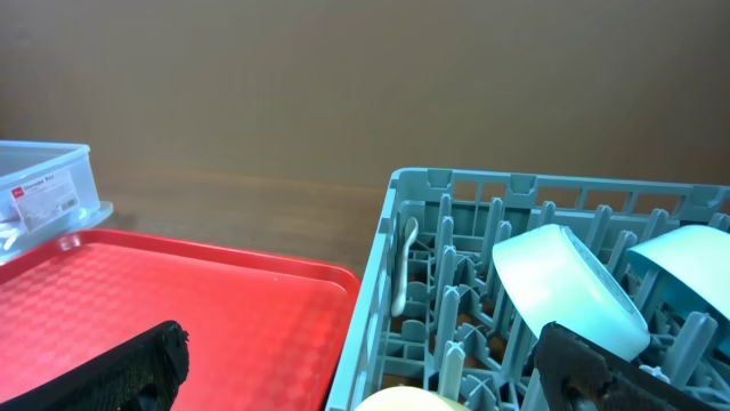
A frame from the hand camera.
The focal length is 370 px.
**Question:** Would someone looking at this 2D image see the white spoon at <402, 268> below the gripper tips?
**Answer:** no

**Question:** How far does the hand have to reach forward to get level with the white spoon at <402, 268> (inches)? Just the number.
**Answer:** 9.5

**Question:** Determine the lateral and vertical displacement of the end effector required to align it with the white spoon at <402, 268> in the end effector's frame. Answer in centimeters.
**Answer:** right by 3.9; down by 14.4

